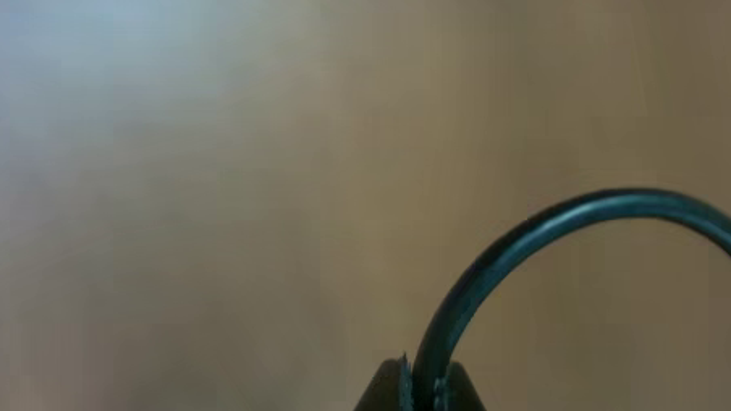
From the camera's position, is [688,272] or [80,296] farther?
[688,272]

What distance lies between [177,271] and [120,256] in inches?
0.87

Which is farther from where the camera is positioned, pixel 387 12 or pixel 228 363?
pixel 387 12

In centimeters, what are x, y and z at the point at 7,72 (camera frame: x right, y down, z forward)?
(-13.3, -5.0, 21.1)

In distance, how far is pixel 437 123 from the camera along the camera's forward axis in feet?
0.89

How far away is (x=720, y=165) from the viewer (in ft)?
1.15

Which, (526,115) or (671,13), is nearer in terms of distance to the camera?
(526,115)

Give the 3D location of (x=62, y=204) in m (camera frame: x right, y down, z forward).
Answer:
(-0.117, 0.000, 0.218)

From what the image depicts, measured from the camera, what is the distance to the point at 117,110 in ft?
0.73

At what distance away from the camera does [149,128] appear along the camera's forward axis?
0.23 m

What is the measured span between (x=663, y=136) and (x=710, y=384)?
0.18 m

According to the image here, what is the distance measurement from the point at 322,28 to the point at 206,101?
0.210ft

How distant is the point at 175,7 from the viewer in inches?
9.02

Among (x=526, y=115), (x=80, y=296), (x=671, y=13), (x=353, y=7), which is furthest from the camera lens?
(x=671, y=13)

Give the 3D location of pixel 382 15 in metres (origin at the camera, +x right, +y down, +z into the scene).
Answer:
(0.009, -0.095, 0.261)

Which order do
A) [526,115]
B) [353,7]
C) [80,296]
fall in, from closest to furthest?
[80,296]
[353,7]
[526,115]

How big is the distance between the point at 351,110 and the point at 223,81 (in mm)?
59

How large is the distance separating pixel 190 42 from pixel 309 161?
7.1 centimetres

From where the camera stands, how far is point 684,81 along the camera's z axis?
337 mm

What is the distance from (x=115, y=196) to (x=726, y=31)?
40.4 cm

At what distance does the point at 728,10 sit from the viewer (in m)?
0.35

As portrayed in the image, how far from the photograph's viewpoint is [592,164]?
0.31m

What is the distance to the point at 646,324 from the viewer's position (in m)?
0.33
